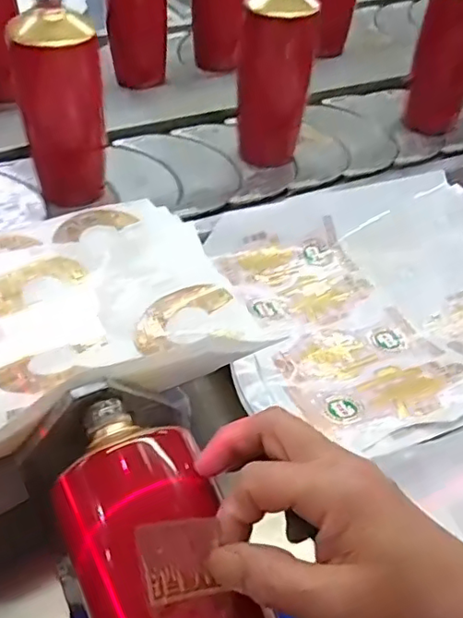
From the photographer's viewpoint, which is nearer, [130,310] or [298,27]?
[130,310]

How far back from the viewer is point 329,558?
223 mm

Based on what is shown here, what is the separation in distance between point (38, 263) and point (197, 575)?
0.347 meters

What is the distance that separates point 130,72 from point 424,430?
655 millimetres

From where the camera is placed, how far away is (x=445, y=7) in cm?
73.1

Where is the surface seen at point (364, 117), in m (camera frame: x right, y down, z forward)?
(0.183, -0.261, 0.825)

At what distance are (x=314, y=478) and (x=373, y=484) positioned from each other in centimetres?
2.4

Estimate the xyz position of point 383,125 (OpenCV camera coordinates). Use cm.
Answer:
(20.6, -24.7, 81.3)

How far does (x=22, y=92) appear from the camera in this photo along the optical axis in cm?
56.4

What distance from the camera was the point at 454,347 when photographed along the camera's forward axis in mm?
524

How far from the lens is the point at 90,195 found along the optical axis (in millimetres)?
651

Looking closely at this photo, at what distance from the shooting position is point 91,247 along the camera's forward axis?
0.535 m

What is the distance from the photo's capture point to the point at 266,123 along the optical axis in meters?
0.683

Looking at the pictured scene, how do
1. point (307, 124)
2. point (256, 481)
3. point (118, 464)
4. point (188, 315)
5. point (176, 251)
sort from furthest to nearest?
point (307, 124)
point (176, 251)
point (188, 315)
point (118, 464)
point (256, 481)

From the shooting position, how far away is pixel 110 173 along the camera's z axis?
72.6 centimetres

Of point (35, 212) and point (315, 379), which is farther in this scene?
point (35, 212)

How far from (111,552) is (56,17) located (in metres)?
0.470

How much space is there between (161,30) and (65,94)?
307 mm

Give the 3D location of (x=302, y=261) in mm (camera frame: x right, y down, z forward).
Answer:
(75, -49, 624)

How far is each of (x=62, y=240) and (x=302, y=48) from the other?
13.21 inches

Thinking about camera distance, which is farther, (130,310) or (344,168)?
(344,168)

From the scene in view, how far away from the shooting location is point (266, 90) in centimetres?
66.4

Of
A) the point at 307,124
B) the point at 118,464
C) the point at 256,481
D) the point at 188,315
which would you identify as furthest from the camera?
the point at 307,124
